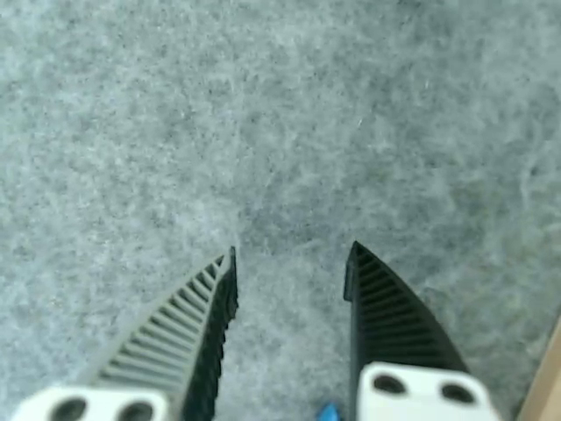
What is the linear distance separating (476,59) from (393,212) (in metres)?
0.053

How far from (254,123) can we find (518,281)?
4.00 inches

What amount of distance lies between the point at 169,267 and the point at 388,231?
0.072m

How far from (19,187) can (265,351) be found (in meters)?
0.095

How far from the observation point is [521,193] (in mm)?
128

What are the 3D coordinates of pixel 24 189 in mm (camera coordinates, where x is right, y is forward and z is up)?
(-77, 124, 5)

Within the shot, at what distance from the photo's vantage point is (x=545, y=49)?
122 millimetres

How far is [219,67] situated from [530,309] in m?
0.129

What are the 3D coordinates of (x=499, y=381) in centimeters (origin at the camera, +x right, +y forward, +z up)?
(7.9, 13.9, -6.1)

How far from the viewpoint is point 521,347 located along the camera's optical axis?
137mm

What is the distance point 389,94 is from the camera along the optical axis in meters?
0.123

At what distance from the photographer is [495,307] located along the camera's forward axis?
0.134 meters

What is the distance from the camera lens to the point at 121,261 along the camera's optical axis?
130 mm

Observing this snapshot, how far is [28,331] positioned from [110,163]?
0.210ft

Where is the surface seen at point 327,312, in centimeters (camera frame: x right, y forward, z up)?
(1.9, 13.4, -3.6)

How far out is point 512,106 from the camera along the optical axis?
12.4 centimetres

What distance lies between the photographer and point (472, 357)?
0.138 metres

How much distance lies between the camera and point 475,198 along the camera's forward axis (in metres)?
0.128
